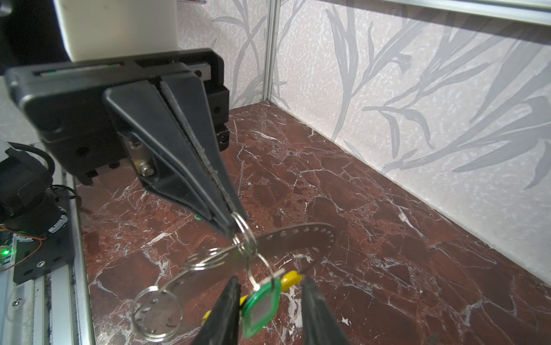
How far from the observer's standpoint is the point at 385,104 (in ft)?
1.846

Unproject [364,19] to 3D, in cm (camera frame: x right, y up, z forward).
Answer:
(26.3, 39.7, 53.2)

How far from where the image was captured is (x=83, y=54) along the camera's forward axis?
0.095m

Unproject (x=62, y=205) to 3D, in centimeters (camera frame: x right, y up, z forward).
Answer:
(-43.1, -6.1, 40.6)

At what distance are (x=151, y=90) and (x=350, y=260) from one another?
1.388 feet

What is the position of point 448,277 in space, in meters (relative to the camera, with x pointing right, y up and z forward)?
(0.360, -0.193, 0.387)

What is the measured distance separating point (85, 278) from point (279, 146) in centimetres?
53.4

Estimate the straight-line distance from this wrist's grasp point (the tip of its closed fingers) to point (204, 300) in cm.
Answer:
28.4

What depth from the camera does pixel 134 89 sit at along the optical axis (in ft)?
0.293

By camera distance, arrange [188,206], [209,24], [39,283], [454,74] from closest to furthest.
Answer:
[188,206], [39,283], [454,74], [209,24]

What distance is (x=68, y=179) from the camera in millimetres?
463

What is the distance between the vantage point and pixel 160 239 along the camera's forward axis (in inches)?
15.04

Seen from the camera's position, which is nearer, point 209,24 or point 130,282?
point 130,282

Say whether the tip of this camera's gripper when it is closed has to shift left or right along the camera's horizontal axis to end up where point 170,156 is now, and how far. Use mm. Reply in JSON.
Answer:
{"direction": "left", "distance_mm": 43}

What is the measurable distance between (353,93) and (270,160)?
13.42 inches

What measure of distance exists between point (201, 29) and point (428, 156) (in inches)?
30.53

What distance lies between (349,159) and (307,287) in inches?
24.07

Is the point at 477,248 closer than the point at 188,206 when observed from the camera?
No

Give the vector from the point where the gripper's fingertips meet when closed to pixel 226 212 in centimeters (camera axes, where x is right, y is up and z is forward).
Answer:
(-1.8, 3.4, -0.6)

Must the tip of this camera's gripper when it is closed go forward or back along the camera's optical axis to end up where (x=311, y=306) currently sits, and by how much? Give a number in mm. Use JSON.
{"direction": "back", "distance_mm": 22}

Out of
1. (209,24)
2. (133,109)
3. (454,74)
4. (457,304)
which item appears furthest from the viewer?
(209,24)

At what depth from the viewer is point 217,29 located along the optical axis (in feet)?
2.190

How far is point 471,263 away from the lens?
413 millimetres

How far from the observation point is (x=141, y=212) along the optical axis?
0.419m

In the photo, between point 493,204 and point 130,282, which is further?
point 493,204

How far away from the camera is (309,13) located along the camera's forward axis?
647 mm

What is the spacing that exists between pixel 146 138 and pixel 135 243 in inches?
14.80
